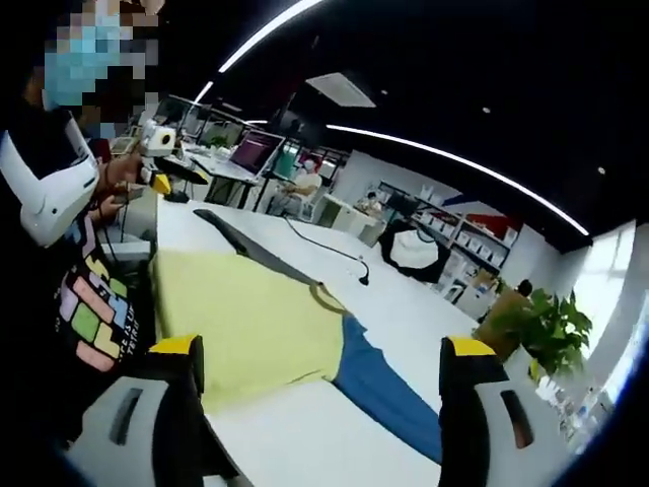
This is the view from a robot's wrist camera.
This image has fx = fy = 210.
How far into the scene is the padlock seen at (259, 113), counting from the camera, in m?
The camera can't see the padlock from here.
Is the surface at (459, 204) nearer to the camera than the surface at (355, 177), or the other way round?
the surface at (459, 204)
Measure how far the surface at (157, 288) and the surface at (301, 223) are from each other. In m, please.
0.88 m
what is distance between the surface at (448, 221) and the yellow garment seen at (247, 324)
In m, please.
5.41 m
